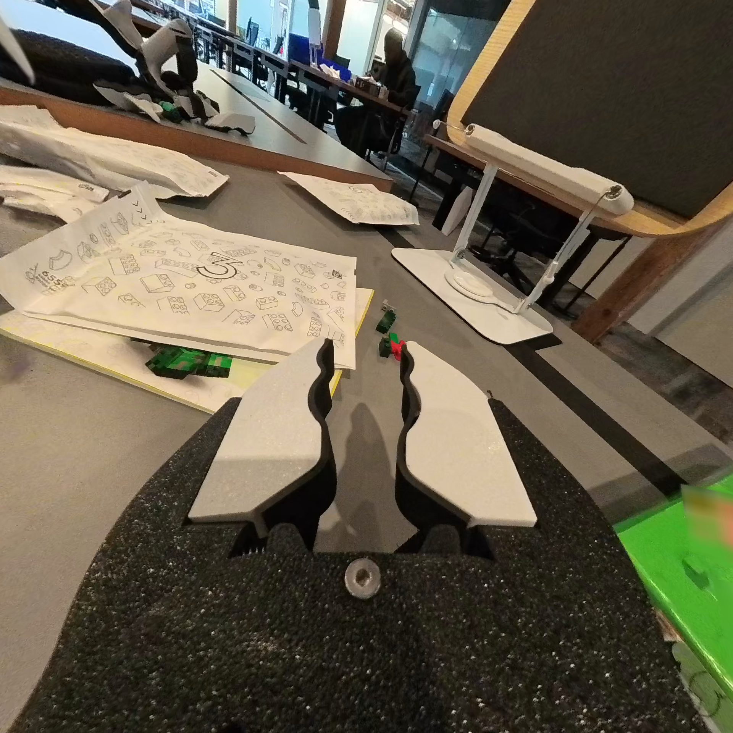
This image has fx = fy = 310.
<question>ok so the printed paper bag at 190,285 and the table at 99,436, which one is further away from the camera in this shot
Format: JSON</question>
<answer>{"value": "printed paper bag"}</answer>
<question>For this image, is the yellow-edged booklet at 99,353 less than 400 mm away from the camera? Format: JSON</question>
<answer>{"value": true}</answer>
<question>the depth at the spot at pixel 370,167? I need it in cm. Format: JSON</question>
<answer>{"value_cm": 73.8}</answer>
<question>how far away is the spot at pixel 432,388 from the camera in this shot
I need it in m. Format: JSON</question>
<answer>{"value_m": 0.098}</answer>
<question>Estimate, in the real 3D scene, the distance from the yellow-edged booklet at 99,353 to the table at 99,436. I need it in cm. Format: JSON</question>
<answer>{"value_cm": 5.9}</answer>
